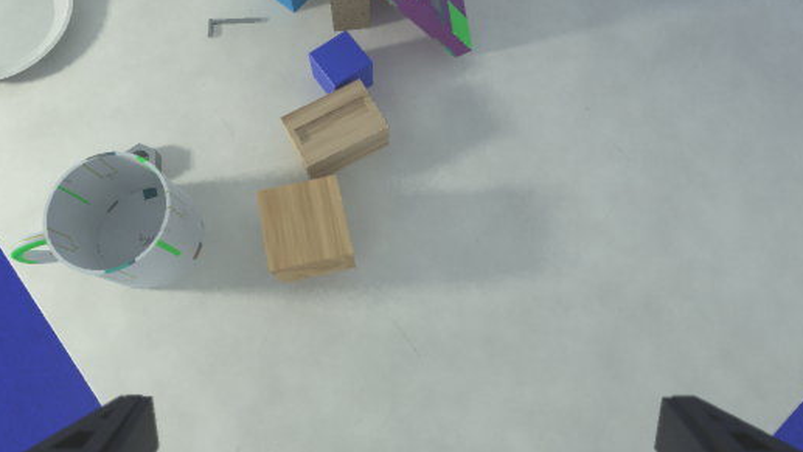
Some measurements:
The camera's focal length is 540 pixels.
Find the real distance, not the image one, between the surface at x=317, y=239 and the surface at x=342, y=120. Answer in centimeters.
10.3 centimetres
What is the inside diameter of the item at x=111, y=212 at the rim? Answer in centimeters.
7.9 centimetres
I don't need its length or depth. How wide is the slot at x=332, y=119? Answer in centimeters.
1.4 centimetres
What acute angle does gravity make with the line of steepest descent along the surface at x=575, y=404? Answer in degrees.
90°
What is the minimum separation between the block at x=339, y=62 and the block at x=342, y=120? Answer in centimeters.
0.4 centimetres
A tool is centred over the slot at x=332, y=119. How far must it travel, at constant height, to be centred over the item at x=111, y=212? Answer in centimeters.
16.7 centimetres
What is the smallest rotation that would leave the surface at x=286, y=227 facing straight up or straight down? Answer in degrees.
0°
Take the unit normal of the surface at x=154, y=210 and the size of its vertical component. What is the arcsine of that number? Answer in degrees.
90°
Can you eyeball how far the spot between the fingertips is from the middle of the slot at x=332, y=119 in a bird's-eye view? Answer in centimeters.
19.4 centimetres
